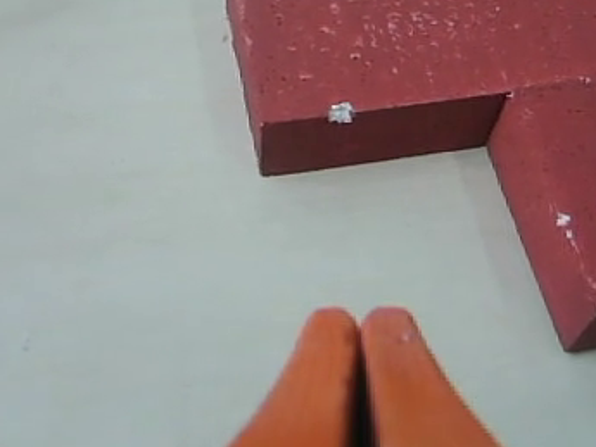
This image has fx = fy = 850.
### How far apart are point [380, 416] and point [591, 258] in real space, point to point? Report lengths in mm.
My estimate is 307 mm.

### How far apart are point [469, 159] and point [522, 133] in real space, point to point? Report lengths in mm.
My estimate is 51 mm.

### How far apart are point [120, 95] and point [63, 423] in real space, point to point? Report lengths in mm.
My estimate is 173 mm.

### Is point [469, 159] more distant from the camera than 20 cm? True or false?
True

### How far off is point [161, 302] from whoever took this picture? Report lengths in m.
Depth: 0.406 m.

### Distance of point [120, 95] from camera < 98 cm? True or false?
True

